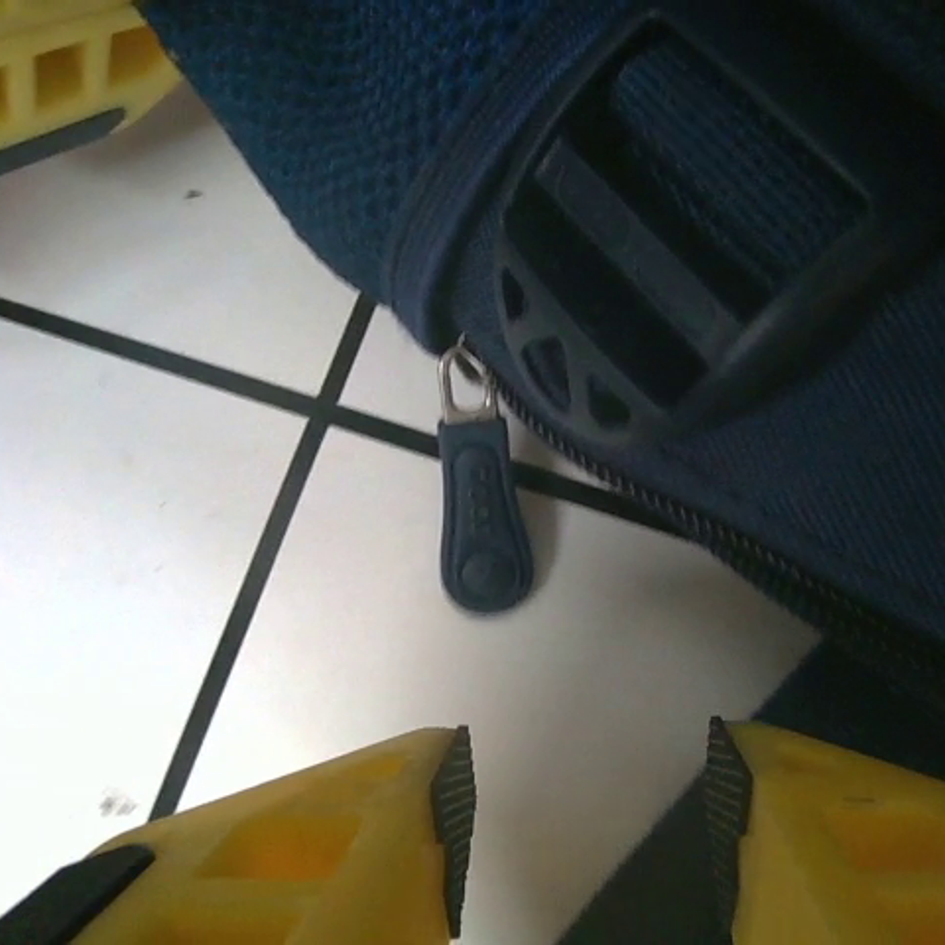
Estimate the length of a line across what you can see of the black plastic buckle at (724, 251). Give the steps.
Real span ≈ 3.5 cm
Endpoints: (554, 94), (832, 351)
Span in pixels = √((832 − 554)² + (351 − 94)²) = 379 px
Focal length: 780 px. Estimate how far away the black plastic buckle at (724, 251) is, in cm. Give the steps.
Depth = focal length × real span ÷ span in pixels = 780 × 3.5 ÷ 379 = 7.2 cm
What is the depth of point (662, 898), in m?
0.11
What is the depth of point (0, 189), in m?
0.15
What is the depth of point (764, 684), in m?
0.11
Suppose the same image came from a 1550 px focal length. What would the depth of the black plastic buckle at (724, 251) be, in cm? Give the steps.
Depth = focal length × real span ÷ span in pixels = 1550 × 3.5 ÷ 379 = 14.3 cm
